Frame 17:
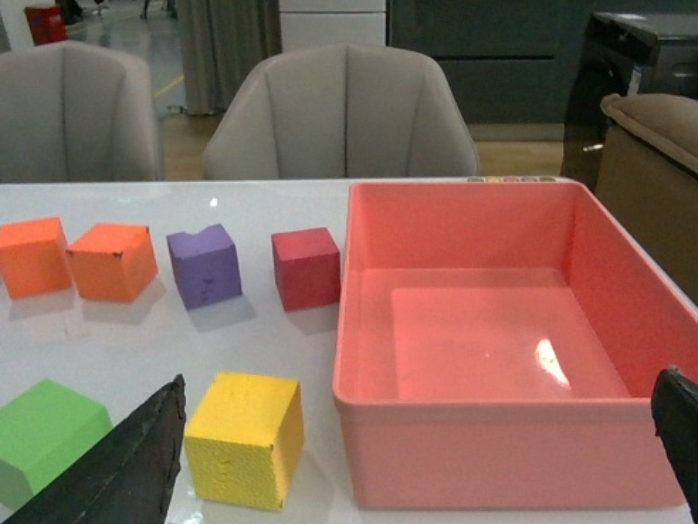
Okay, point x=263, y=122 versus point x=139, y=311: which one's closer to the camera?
point x=139, y=311
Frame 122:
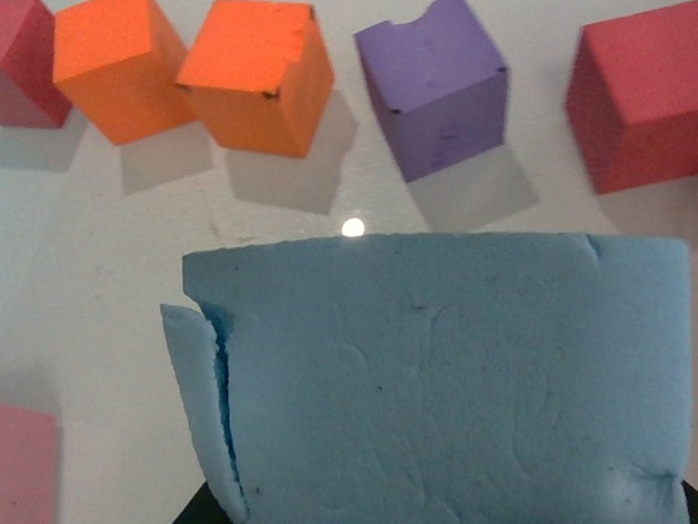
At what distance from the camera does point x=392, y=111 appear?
about 26.7 cm
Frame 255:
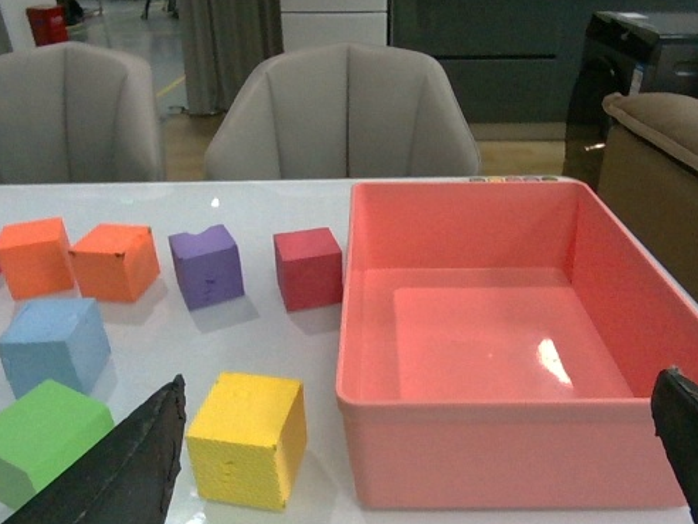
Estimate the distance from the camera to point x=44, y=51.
about 104.8 cm
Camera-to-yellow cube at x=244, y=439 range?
about 35.2 cm
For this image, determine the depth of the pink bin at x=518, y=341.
about 52.5 cm
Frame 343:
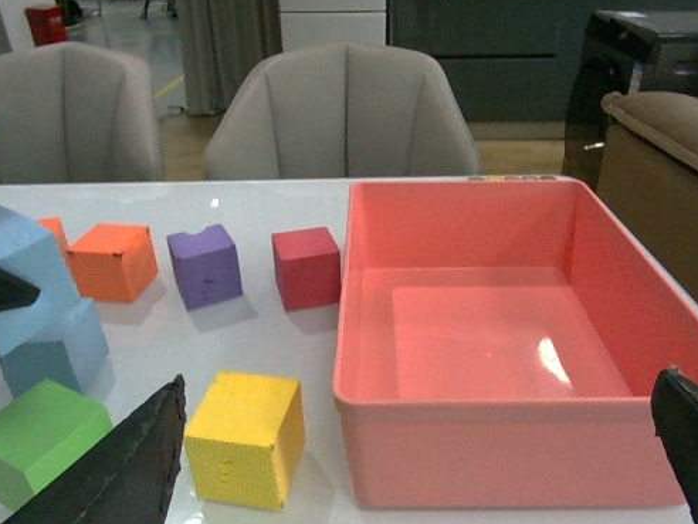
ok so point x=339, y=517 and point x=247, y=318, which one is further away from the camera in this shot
point x=247, y=318
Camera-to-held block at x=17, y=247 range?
about 37.2 cm
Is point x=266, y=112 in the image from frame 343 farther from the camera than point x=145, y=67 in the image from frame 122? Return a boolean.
true
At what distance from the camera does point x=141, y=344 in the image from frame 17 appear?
about 53.6 cm
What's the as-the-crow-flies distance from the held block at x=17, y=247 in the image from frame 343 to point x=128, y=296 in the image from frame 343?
about 22.2 cm
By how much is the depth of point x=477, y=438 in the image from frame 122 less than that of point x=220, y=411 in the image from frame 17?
30.8 cm
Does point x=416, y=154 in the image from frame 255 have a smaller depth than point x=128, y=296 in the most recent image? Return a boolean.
false
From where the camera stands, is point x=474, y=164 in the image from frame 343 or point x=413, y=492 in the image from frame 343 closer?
point x=413, y=492 in the image from frame 343
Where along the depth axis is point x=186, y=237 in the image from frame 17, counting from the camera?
about 58.7 cm
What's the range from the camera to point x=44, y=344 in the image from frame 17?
about 53.8 cm
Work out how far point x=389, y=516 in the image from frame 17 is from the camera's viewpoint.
about 37.4 cm
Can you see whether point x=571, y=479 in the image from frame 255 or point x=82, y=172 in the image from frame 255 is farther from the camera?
point x=82, y=172 in the image from frame 255
